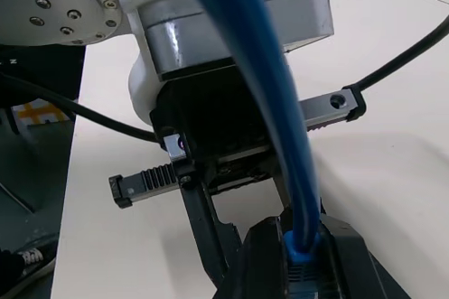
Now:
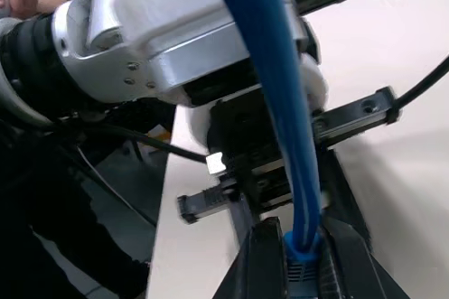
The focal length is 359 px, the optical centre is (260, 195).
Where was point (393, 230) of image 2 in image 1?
hidden
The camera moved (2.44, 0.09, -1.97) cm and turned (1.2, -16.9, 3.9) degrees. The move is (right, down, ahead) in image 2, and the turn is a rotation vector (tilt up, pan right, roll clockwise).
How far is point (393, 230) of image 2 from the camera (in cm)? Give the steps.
In image 1: hidden, so can't triangulate
Depth ≈ 18.2 cm
